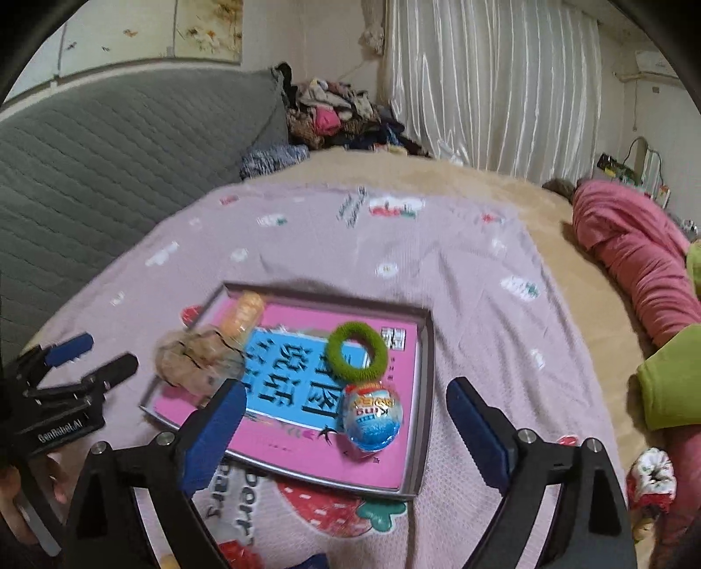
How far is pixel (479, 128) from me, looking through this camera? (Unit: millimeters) Roughly 1722 millimeters
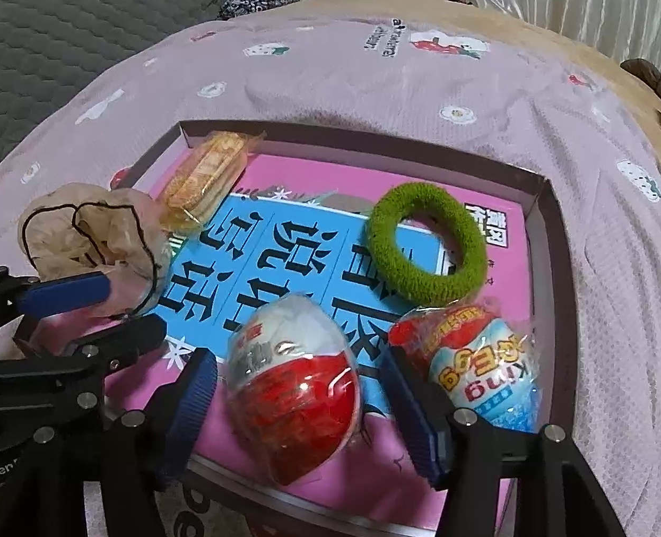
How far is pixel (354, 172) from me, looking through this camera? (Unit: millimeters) Roughly 229 millimeters
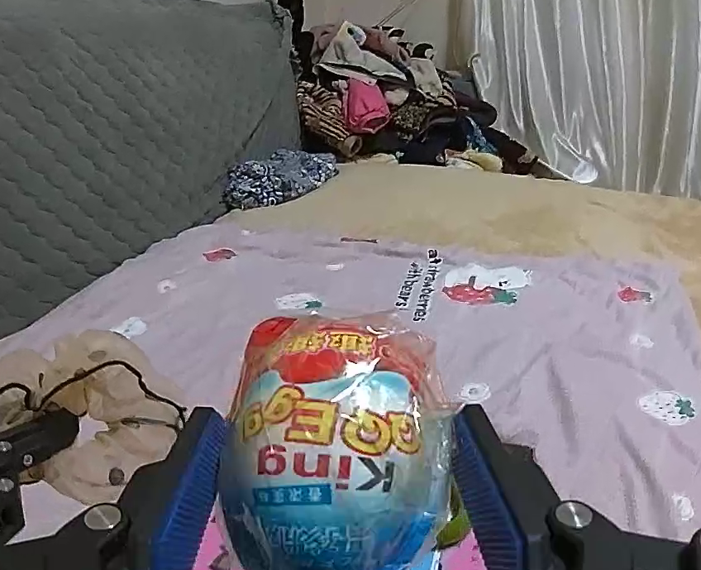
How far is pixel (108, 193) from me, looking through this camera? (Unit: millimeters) Roughly 941 millimeters
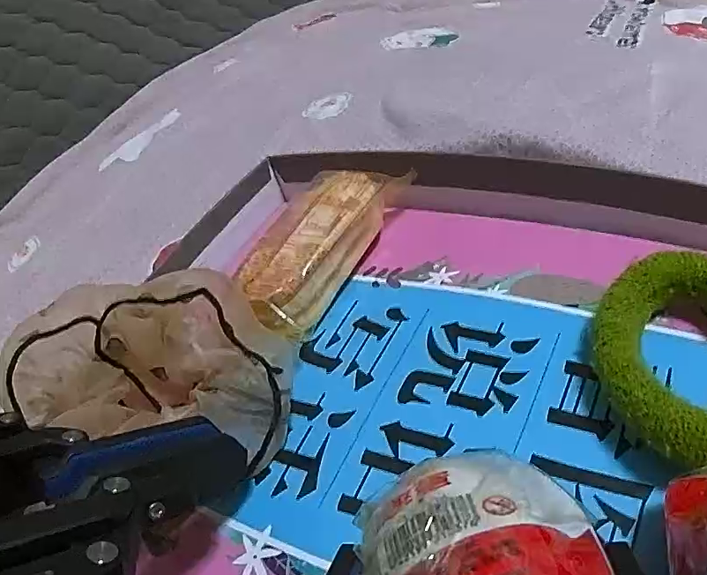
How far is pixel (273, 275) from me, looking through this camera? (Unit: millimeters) Roughly 212 millimeters
